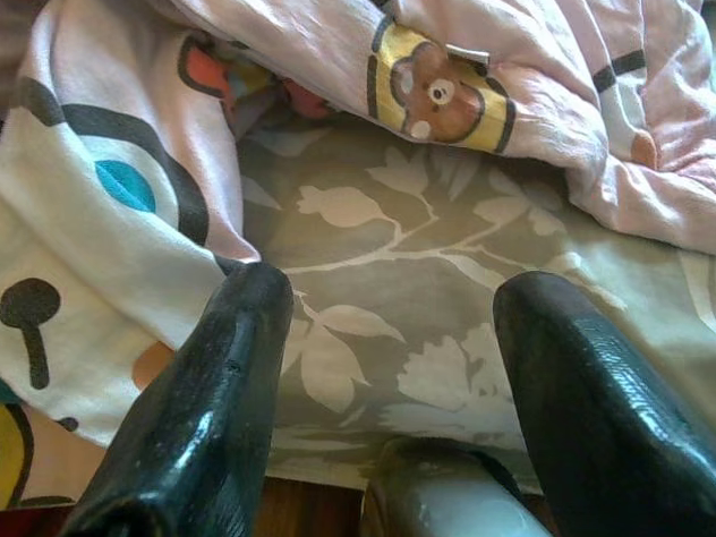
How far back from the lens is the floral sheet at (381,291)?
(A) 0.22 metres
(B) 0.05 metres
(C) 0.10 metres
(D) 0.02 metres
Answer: A
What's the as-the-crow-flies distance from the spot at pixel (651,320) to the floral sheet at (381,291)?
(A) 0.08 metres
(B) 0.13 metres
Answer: B
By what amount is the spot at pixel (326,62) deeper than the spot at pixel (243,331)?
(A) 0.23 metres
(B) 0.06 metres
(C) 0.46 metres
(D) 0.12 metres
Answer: D
